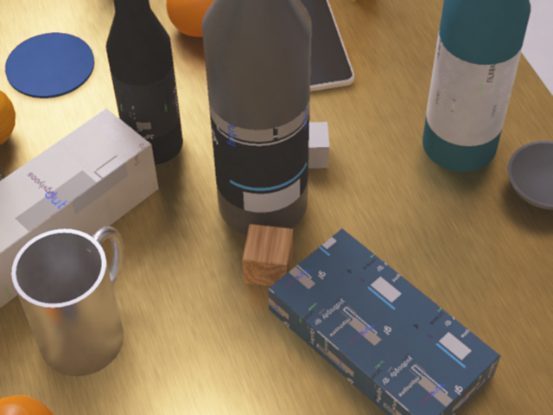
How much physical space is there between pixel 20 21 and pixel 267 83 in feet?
1.523

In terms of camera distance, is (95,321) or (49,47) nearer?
(95,321)

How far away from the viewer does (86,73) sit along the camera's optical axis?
1122mm

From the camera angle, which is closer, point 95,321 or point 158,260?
point 95,321

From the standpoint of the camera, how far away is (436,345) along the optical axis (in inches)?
34.65

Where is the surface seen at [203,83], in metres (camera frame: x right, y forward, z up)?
(-0.078, 1.117, 0.133)

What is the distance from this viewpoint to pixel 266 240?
3.095 feet

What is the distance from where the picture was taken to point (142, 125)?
1.003 m

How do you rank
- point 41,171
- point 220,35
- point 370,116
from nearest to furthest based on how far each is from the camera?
1. point 220,35
2. point 41,171
3. point 370,116

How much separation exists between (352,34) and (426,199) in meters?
0.240

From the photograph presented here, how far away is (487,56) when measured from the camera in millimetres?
912

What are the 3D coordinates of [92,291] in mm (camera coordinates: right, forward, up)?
(-145, 826, -67)

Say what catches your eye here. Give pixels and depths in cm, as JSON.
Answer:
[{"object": "box", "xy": [381, 331], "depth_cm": 88.9}, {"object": "mug", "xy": [65, 277], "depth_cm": 91.2}]

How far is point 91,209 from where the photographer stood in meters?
0.966

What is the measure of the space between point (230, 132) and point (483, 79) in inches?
9.28

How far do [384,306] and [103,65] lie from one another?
0.437 metres

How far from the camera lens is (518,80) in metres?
1.115

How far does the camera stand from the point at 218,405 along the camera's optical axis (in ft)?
2.918
